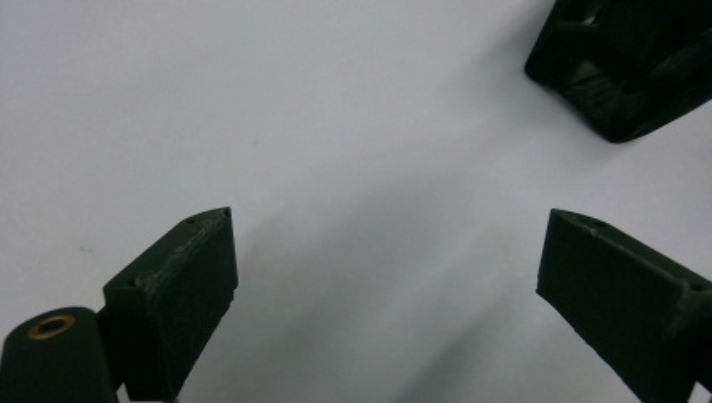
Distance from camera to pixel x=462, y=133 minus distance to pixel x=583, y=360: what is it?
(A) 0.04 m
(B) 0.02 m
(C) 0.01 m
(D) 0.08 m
(A)
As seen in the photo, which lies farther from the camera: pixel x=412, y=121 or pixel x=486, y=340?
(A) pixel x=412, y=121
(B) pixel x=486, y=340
(A)
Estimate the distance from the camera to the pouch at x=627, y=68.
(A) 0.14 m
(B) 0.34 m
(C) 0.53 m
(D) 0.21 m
(A)
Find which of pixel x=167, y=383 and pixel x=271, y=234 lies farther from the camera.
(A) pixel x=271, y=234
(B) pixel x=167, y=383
(A)
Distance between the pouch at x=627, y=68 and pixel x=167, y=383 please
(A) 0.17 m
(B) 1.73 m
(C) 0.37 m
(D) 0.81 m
(A)
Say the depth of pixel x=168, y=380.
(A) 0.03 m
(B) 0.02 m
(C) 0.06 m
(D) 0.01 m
(C)
